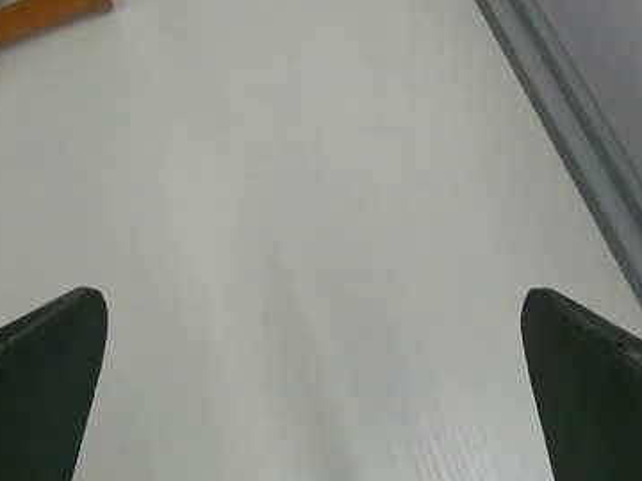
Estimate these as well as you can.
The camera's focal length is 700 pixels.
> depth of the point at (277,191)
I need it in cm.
42.0cm
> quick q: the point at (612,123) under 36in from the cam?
yes
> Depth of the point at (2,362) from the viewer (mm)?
102mm
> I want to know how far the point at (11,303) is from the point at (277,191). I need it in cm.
16.5cm
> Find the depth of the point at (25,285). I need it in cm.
40.4cm
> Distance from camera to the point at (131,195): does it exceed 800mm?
no
